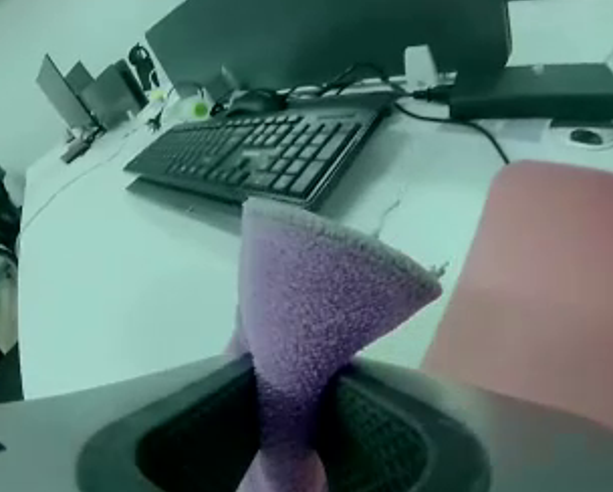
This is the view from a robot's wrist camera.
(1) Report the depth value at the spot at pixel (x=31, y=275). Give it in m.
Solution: 0.408
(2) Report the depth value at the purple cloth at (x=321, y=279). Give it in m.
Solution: 0.089
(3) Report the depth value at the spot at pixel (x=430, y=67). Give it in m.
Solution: 0.335
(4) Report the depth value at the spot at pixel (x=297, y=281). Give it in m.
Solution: 0.089
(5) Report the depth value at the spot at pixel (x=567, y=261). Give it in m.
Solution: 0.148
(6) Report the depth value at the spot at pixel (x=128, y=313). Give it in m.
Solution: 0.258
